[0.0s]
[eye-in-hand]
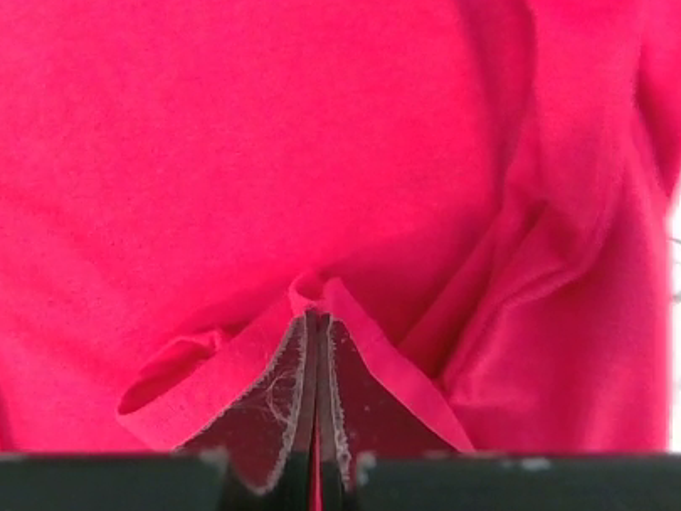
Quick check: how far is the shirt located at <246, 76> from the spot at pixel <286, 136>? approximately 0.8 in
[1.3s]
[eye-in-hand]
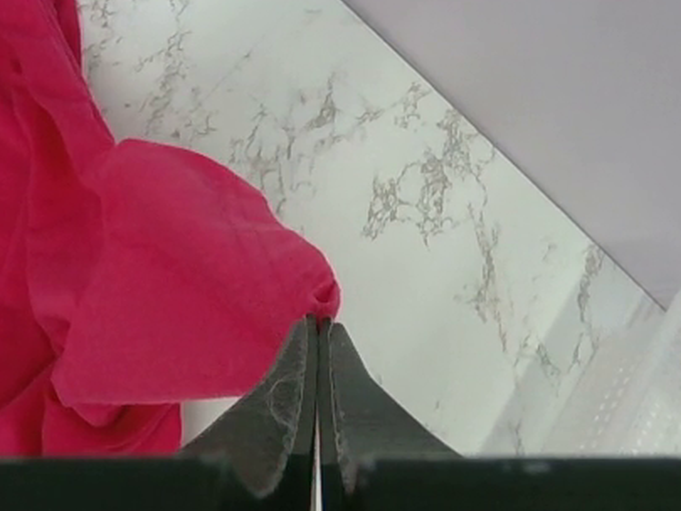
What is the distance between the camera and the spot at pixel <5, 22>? approximately 15.0 in
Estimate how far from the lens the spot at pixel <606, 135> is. approximately 18.3 in
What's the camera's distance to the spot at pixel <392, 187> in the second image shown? approximately 19.8 in
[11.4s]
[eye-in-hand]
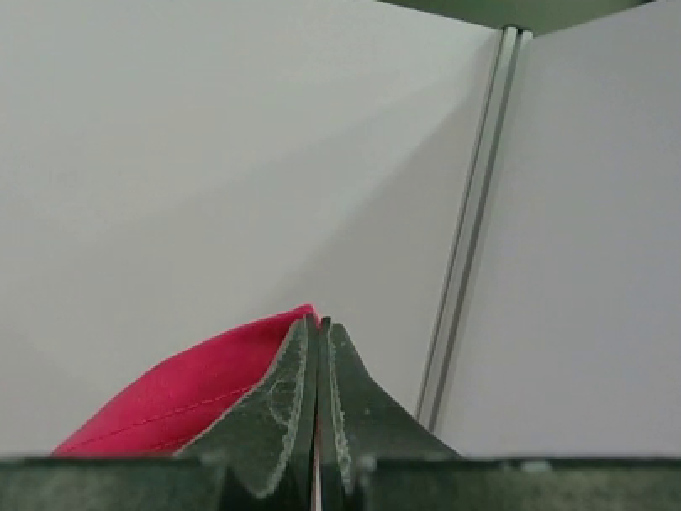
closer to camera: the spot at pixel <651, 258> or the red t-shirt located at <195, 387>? the red t-shirt located at <195, 387>
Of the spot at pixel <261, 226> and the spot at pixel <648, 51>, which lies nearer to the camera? the spot at pixel <648, 51>
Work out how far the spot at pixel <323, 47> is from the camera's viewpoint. approximately 29.2 in
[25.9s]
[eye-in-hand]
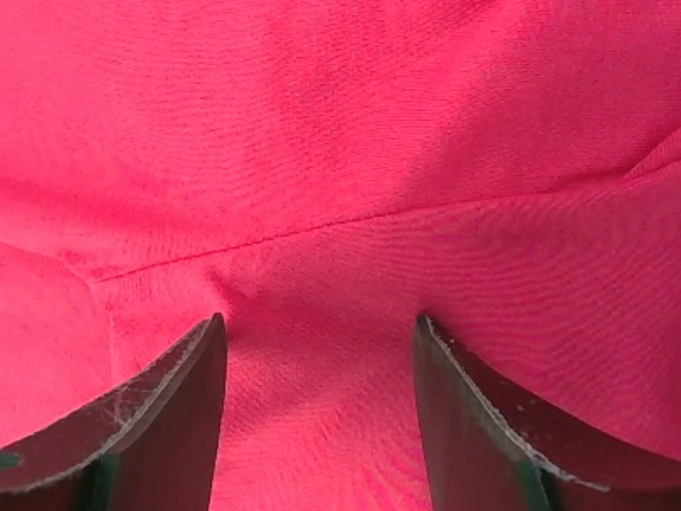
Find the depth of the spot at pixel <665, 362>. approximately 5.3 in
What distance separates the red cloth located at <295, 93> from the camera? approximately 5.9 in
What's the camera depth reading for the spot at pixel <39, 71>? approximately 6.8 in
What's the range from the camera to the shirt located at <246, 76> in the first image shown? approximately 7.1 in
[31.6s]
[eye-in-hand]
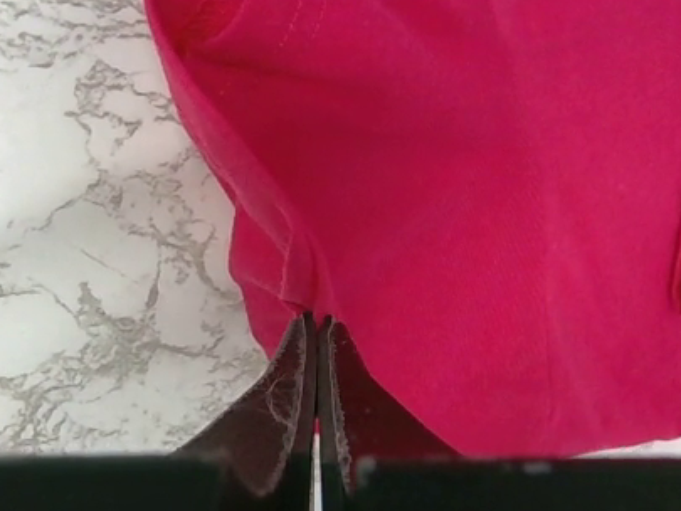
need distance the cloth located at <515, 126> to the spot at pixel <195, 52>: approximately 4.2 in
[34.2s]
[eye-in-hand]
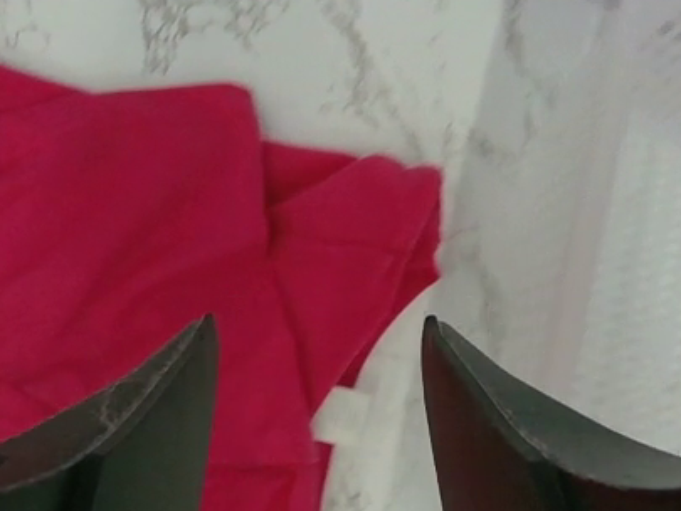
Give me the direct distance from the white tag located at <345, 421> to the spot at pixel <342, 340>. approximately 1.7 in
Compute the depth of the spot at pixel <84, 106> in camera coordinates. approximately 11.6 in
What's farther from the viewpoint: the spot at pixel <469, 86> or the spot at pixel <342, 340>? the spot at pixel <469, 86>
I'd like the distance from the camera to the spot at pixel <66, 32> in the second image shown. approximately 16.4 in
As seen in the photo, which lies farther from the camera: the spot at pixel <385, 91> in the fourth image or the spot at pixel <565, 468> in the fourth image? the spot at pixel <385, 91> in the fourth image
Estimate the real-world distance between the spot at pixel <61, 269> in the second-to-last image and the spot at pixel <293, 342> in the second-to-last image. approximately 3.3 in
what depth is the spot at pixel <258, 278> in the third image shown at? approximately 30.8 in
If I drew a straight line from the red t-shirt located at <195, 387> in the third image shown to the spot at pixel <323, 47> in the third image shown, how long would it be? approximately 25.5 in
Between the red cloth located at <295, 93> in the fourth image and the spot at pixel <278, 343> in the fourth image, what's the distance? approximately 2.4 in
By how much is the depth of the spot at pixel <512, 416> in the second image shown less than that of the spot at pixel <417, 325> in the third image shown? 12.9 in
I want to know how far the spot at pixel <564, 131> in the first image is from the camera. approximately 7.0 in
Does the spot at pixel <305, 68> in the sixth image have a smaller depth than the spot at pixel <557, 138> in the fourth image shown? no
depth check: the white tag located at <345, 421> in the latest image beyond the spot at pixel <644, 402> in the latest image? no
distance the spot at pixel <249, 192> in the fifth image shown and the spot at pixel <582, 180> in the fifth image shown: approximately 5.1 in
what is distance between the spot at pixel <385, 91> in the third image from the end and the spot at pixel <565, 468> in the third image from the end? approximately 3.6 in
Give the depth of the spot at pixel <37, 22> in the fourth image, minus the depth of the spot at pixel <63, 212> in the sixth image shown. -4.6 in
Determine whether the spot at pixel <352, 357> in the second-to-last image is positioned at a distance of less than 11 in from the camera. yes
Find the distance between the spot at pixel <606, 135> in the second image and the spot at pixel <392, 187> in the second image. approximately 6.1 in
